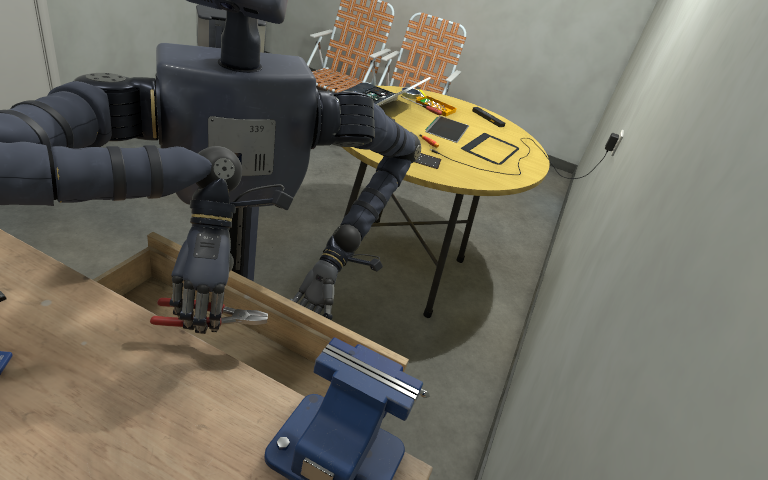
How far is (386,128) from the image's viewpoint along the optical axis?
3.663 feet

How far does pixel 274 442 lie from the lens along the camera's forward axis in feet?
2.245

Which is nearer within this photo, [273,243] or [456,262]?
[273,243]

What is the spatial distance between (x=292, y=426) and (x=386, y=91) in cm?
189.0

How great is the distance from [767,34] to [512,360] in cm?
165.5

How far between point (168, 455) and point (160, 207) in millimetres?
2107

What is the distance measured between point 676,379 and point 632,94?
2.023 metres

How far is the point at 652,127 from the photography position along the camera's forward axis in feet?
4.330

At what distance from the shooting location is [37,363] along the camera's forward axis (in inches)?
28.44

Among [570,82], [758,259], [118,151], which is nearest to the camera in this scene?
[758,259]

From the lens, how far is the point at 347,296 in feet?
7.482

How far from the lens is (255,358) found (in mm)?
1005

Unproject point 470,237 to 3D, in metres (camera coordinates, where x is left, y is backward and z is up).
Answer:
(-0.504, -2.905, 0.015)

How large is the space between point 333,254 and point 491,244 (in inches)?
72.73

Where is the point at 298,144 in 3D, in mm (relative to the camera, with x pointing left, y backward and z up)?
(174, -1012, 194)

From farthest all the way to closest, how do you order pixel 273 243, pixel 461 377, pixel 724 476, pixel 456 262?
pixel 456 262, pixel 273 243, pixel 461 377, pixel 724 476

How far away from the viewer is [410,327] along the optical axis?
2.202 metres

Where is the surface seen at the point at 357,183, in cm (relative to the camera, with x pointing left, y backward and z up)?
(11.4, -213.7, 24.2)

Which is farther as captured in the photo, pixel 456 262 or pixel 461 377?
pixel 456 262

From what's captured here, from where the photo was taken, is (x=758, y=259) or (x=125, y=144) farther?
(x=125, y=144)

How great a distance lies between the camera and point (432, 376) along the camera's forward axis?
2003 millimetres

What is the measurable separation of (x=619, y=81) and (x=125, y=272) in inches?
135.37

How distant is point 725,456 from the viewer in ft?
1.227
